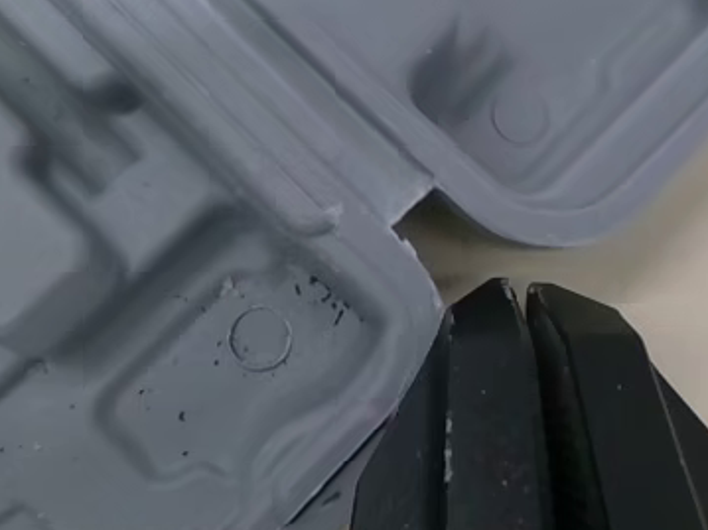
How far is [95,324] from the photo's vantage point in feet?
0.311

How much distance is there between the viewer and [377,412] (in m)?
0.088

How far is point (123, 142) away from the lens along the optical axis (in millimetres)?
95

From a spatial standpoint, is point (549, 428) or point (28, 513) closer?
point (549, 428)

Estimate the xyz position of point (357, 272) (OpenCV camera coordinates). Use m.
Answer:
(0.001, 0.001, 0.088)

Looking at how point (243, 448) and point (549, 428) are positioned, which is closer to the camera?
point (549, 428)

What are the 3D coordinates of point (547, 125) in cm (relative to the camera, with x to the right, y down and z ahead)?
(2.6, -1.9, 10.0)

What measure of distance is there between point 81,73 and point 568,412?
0.221ft

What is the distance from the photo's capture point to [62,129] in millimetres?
96

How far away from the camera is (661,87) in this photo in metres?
0.097

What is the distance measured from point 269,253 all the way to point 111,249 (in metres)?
0.018

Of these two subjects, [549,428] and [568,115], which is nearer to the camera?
[549,428]

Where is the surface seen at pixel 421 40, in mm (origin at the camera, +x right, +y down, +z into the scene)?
(9, -29, 99)

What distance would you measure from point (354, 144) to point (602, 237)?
32 millimetres

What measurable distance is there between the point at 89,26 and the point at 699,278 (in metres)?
0.086

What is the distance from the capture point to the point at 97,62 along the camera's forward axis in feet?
0.308

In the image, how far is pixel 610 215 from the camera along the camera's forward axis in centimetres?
9.3

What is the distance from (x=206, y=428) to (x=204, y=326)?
0.012 m

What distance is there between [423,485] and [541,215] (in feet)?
0.131

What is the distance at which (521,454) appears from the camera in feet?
0.204

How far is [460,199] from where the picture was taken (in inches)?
3.53
